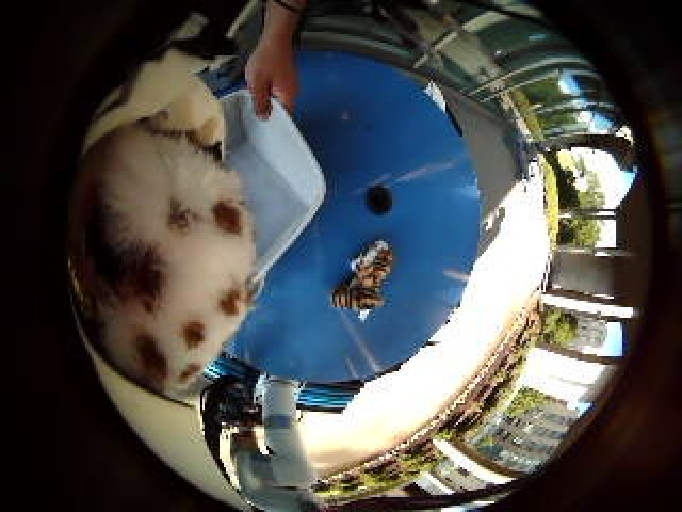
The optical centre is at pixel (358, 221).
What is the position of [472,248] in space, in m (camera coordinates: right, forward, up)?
(0.477, 0.578, -0.052)

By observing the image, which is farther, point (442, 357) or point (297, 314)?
point (442, 357)

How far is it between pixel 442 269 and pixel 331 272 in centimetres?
37.9

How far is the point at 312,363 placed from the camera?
0.344m

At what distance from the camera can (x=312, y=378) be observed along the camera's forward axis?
34.5 centimetres

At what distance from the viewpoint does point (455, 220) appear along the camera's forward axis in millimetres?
522

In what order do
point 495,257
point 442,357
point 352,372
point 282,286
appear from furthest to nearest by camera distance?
point 495,257 > point 442,357 > point 352,372 > point 282,286

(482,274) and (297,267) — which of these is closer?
(297,267)

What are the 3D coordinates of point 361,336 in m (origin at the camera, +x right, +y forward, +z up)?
(0.012, 0.394, -0.270)

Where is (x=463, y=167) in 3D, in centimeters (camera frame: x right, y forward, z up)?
(42.6, 53.9, 27.3)

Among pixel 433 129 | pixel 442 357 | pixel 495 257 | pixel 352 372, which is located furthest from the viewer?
pixel 495 257

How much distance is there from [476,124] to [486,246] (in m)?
2.041

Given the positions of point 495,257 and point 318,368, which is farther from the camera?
point 495,257

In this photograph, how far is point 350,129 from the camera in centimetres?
36.2

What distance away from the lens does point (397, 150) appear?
1.367ft

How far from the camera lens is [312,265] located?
0.340 m

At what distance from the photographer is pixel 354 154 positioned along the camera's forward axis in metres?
0.370

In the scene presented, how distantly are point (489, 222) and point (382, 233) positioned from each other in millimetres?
2520

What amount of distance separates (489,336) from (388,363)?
403.8 centimetres

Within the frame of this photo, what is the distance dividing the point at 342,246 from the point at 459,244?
1.473 feet

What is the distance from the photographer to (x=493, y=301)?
2425mm

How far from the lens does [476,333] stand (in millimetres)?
2260

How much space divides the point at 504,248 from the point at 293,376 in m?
3.748
